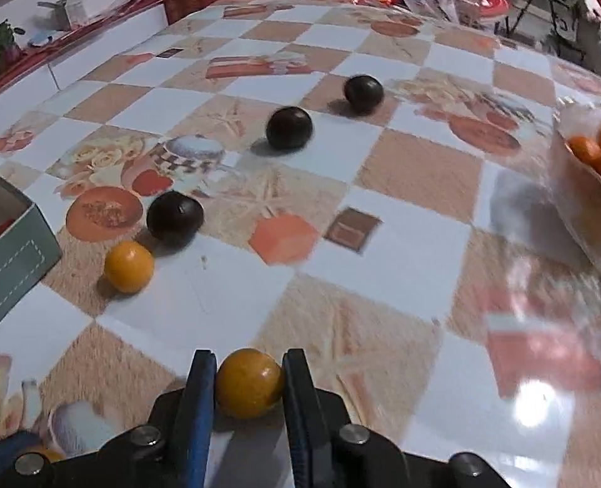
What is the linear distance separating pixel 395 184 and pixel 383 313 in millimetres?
79

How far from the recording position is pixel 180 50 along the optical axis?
355 millimetres

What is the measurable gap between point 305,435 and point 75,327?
0.117 metres

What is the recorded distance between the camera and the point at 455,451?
0.108 m

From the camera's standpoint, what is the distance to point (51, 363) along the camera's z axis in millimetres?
130

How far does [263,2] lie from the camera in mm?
459

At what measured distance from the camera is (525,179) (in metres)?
0.202

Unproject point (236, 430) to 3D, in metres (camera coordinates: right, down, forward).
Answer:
(-0.020, 0.062, 0.116)

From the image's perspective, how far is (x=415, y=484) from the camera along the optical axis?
0.067 metres

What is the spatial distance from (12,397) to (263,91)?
0.839ft

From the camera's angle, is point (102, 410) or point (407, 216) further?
point (407, 216)

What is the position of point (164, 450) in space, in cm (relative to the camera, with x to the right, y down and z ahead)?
(-2.8, 4.5, 7.0)

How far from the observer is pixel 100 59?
166.1 cm

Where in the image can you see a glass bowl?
(588, 240)

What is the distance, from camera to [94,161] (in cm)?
22.5

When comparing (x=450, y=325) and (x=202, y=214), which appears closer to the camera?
(x=450, y=325)

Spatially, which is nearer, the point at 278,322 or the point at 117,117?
the point at 278,322
